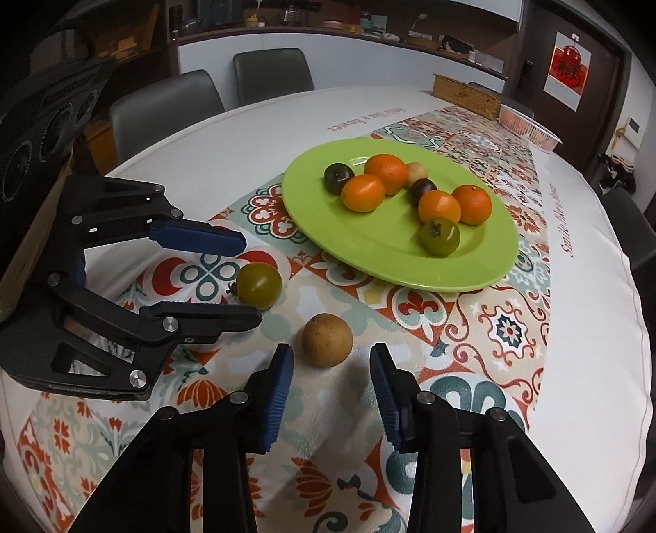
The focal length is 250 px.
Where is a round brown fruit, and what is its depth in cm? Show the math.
Pixel: (326, 339)
Edges: (327, 313), (327, 367)
Apparent size = 367 - 313 = 54 px
Actual size ≈ 2.6 cm
Depth = focal length * actual size / apparent size = 250 * 2.6 / 54 = 12.0 cm
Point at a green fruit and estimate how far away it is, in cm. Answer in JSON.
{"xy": [438, 235], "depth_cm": 16.3}
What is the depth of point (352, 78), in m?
1.224
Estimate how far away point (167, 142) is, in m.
0.318
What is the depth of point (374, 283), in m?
0.166
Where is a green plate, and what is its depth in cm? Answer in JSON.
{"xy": [379, 243], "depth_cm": 17.5}
